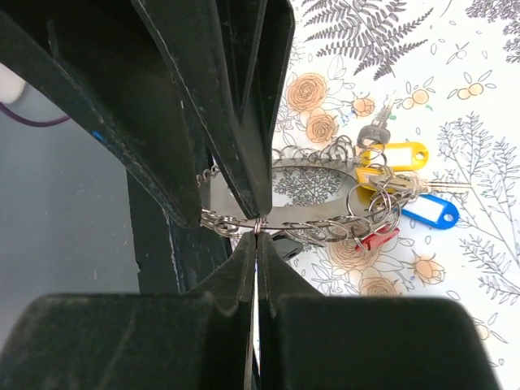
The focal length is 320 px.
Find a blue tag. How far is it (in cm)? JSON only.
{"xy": [437, 213], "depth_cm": 22.4}
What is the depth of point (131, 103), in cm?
10.3
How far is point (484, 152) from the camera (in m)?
0.222
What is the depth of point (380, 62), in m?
0.270
